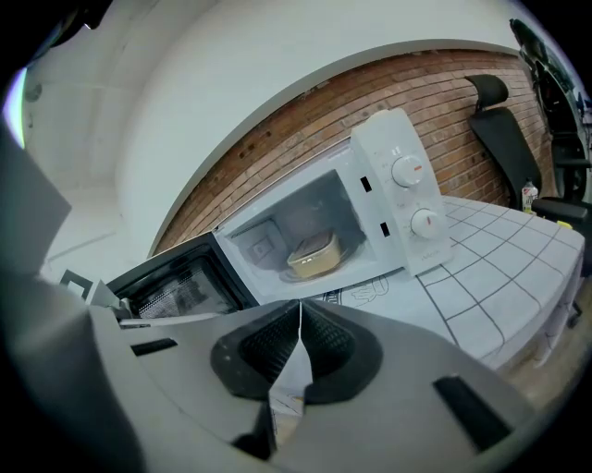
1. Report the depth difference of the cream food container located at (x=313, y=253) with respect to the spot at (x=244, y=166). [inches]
-17.6 inches
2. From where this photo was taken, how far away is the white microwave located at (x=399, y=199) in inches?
6.3 inches
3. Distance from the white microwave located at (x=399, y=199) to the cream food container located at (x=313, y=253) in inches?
7.0 inches
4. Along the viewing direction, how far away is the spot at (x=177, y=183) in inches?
27.8 inches
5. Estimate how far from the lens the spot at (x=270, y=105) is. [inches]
19.5 inches
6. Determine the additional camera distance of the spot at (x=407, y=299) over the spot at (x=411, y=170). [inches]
1.6 inches
